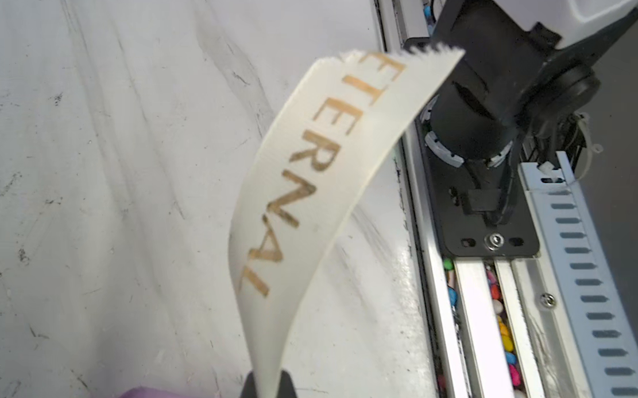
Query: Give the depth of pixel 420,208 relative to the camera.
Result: ~0.321 meters
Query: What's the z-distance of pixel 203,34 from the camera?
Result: ~0.369 meters
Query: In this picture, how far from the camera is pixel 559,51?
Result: ~0.194 meters
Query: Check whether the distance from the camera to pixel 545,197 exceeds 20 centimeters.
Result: yes
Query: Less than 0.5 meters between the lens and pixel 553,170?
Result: yes
